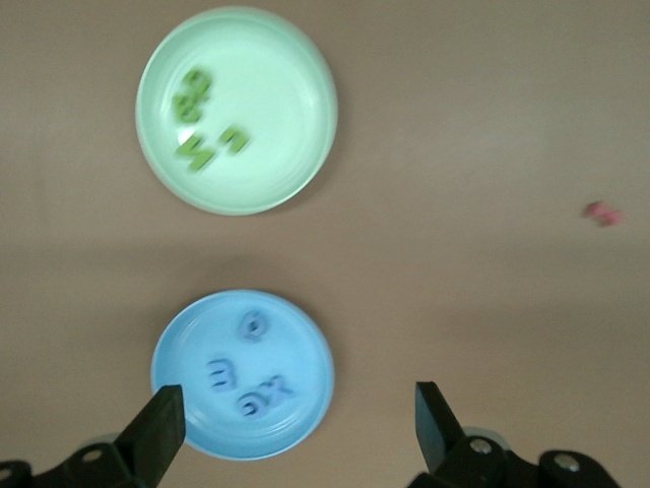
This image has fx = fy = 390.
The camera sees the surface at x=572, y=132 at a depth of 16.8 in.
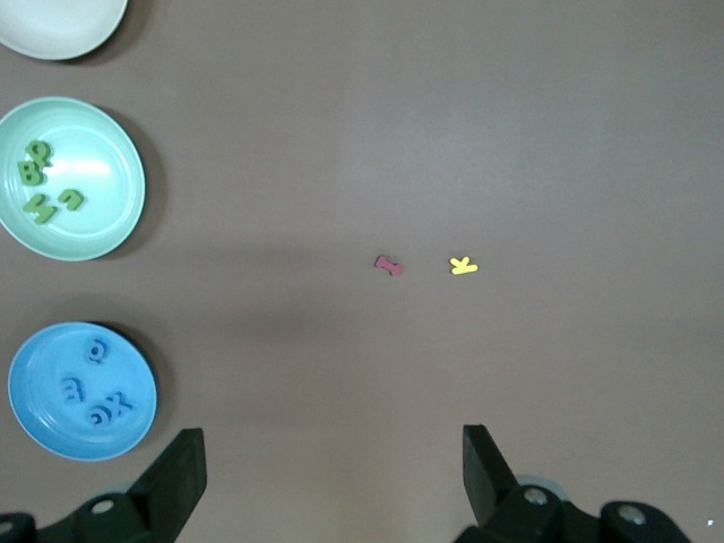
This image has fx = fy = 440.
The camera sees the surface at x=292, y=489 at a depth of 25.0 in.
